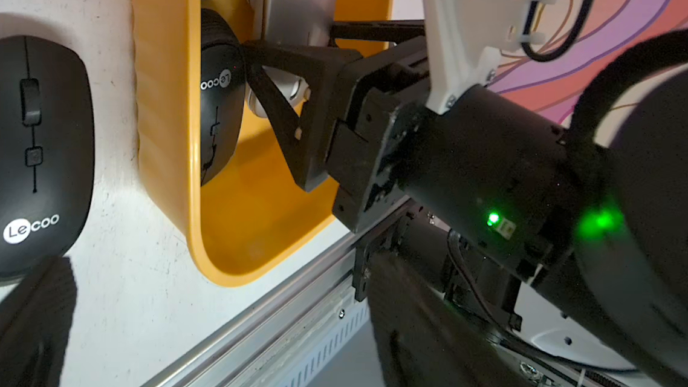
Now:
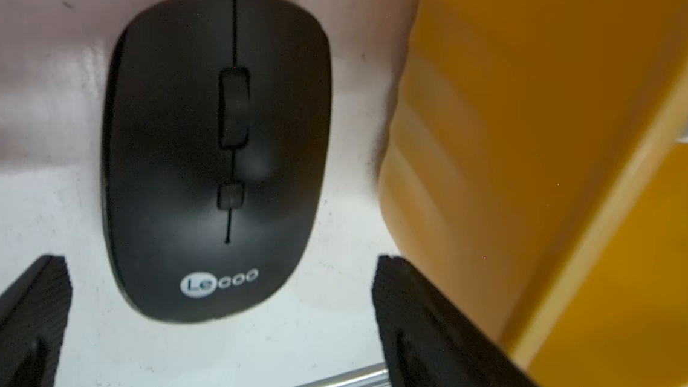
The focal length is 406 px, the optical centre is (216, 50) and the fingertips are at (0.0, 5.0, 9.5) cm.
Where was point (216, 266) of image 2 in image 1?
[28, 213]
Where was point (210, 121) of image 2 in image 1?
[16, 109]
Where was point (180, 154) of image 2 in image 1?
out of view
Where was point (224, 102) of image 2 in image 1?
[24, 98]
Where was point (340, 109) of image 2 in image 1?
[102, 118]
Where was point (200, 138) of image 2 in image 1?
[10, 122]
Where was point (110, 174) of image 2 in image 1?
out of view
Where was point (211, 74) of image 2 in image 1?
[14, 83]
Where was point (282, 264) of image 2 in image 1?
[76, 212]
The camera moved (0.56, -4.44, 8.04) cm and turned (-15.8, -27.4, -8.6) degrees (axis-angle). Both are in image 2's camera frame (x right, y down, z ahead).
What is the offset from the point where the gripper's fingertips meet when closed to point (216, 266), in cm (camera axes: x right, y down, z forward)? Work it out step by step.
In image 1: (28, 213)
Lens distortion: small
Corrected for the turn = (28, 213) rotated by (15.8, 27.4, 8.6) degrees = (228, 71)
Shift in y = 71 - 266 = -195 px
Pixels from centre = 71 - 50 = 21 px
Depth = (focal length * move down - pixels from centre * move ahead) / shift = (406 * (-4.44) - 21 * 8.04) / (-195) = (-1802.64 - 168.84) / (-195) = -1971.48 / (-195) = 10.1 cm
Right of the camera: about 0.0 cm
Down from the camera: about 5.0 cm
From the fingertips = (right, down, depth) - fingertips = (0.0, 5.0, 10.1) - (0.0, 5.0, 9.5) = (0.0, 0.0, 0.6) cm
Would the fingertips close on that exact spot? maybe
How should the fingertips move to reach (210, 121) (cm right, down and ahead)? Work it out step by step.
In image 1: (16, 109)
Lens distortion: small
Corrected for the turn = (16, 109) rotated by (15.8, 27.4, 8.6) degrees = (227, -19)
Shift in y = -19 - 121 = -140 px
Pixels from centre = -19 - 50 = -69 px
Depth = (focal length * move down - pixels from centre * move ahead) / shift = (406 * (-4.44) - (-69) * 8.04) / (-140) = (-1802.64 - (-554.76)) / (-140) = -1247.88 / (-140) = 8.9 cm
Right of the camera = (x - centre x) * depth / focal length = (210 - 216) * 8.9 / 406 = -0.1 cm
Down from the camera = (y - centre y) * depth / focal length = (121 - 50) * 8.9 / 406 = 1.6 cm
From the fingertips = (right, down, depth) - fingertips = (-0.1, 1.6, 8.9) - (0.0, 5.0, 9.5) = (-0.1, -3.4, -0.6) cm
Would the fingertips close on that exact spot? no
